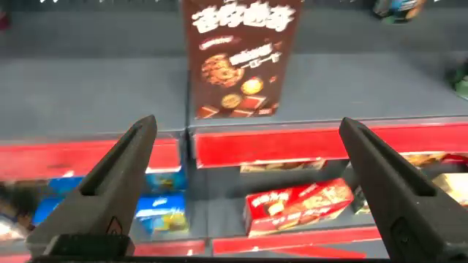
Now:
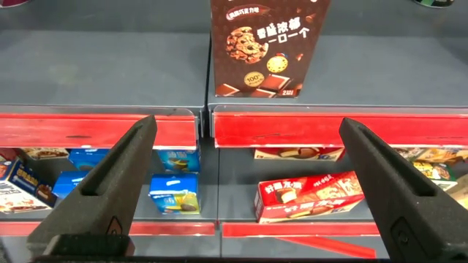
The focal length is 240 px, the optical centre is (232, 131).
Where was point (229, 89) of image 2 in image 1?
[208, 111]
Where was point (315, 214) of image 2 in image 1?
[303, 224]
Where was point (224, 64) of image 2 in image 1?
[202, 89]
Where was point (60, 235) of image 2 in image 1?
on the gripper
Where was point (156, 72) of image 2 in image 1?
[136, 97]
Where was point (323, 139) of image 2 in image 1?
[302, 154]
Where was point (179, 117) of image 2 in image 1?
[162, 141]
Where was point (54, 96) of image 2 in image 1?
[34, 127]
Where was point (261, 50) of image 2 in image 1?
[235, 75]
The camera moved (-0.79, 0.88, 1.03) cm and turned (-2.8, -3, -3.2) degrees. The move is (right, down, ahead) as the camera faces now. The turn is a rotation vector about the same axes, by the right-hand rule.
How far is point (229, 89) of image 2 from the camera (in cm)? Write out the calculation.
Match in image 1: (208, 111)
Lens distortion: small
Without the rotation = (208, 111) rotated by (2.8, 3, 3.2) degrees = (222, 98)
Shift in y = 98 - 89 = 9 px, too small to triangulate
Depth by eye ≈ 25.0 cm
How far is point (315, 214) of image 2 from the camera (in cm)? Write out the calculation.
Match in image 1: (303, 224)
Lens distortion: small
Without the rotation = (303, 224) rotated by (2.8, 3, 3.2) degrees = (310, 216)
Shift in x = 310 - 315 = -5 px, too small to triangulate
Depth by eye ≈ 55.7 cm
